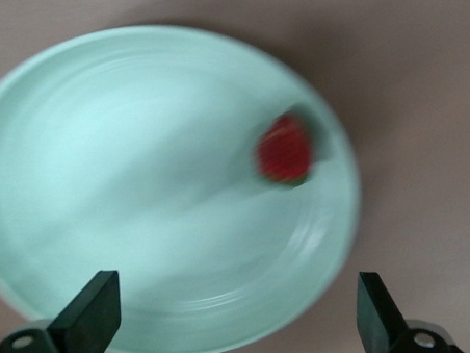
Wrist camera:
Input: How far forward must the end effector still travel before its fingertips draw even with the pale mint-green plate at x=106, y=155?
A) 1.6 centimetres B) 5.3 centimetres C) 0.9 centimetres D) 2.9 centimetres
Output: B)
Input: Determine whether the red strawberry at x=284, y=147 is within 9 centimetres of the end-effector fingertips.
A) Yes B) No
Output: A)
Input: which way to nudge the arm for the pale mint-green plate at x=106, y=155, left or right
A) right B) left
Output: B)
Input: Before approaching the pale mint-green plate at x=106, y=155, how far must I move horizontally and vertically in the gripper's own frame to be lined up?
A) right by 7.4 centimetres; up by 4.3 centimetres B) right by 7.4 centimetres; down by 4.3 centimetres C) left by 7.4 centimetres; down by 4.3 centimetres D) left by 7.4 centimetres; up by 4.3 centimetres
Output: D)
